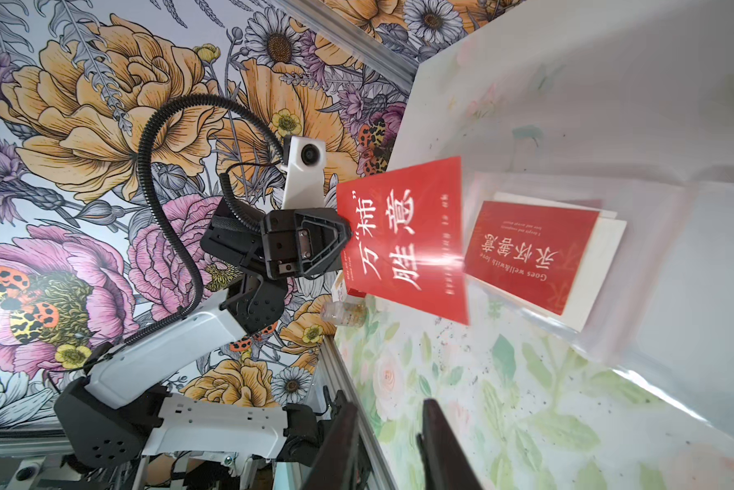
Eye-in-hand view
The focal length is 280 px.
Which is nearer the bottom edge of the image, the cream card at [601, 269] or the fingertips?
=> the fingertips
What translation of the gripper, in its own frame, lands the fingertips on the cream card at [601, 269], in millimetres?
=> right: 182 / down: 30 / forward: 147
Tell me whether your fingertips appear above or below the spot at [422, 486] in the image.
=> above
